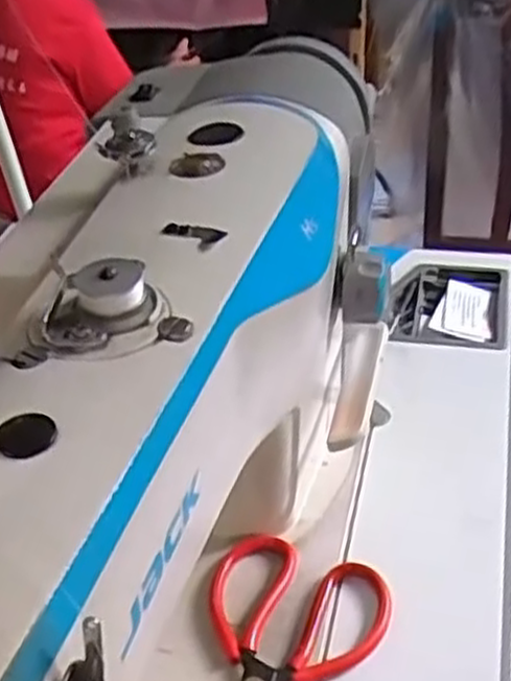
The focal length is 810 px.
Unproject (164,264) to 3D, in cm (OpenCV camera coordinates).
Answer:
(-3.8, -3.0, 33.5)

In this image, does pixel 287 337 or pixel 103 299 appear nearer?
pixel 103 299

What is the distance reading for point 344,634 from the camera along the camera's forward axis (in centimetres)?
44.2

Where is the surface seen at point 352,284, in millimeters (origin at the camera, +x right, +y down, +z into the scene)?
(54, -30, 466)

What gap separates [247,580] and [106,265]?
249mm

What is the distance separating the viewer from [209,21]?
2.274 metres

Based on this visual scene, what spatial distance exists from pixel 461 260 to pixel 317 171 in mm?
346

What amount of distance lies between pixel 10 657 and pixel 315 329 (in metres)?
0.394

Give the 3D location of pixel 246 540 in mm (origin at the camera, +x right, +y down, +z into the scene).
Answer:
(-6, 125, 494)

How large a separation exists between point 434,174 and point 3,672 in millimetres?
1513

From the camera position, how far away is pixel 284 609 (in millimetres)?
462

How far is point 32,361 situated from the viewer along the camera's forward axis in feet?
0.940

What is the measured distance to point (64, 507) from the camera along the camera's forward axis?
0.232 m

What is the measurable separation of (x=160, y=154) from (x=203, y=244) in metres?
0.087

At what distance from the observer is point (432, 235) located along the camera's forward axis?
69.62 inches

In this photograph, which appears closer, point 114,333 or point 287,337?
point 114,333

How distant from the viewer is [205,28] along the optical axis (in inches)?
89.71

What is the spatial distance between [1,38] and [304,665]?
1.540 meters

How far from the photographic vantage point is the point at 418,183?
1933 mm

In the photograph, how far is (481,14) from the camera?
1.074 meters
